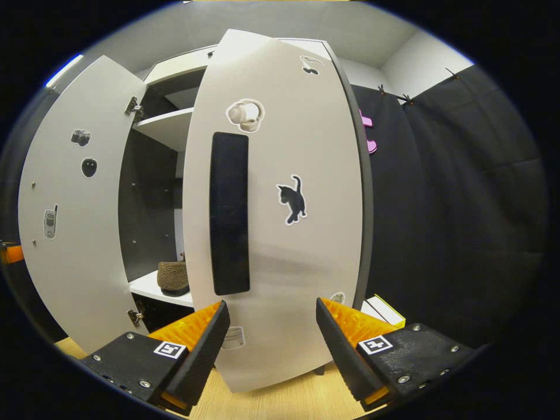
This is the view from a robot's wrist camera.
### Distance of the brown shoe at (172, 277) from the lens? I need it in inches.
13.0

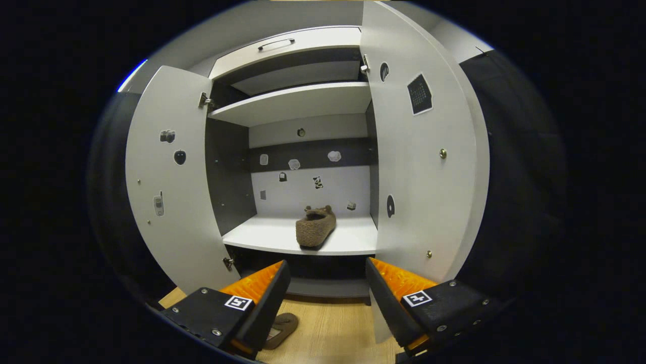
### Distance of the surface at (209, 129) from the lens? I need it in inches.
16.1

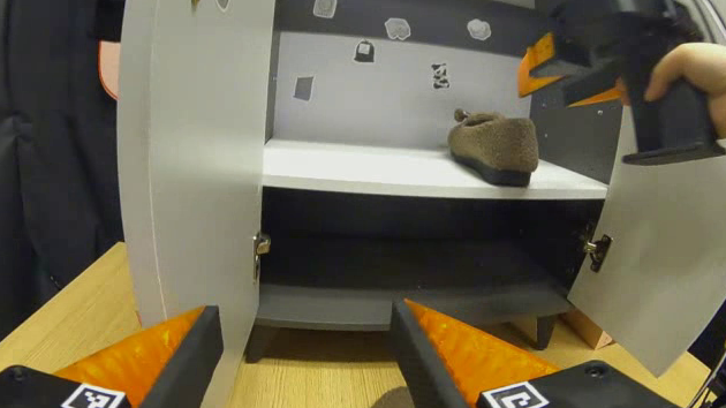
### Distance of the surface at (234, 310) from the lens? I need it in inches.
11.8

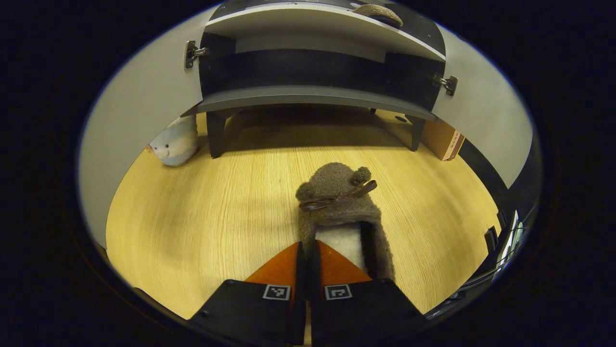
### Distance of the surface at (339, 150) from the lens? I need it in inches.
12.2

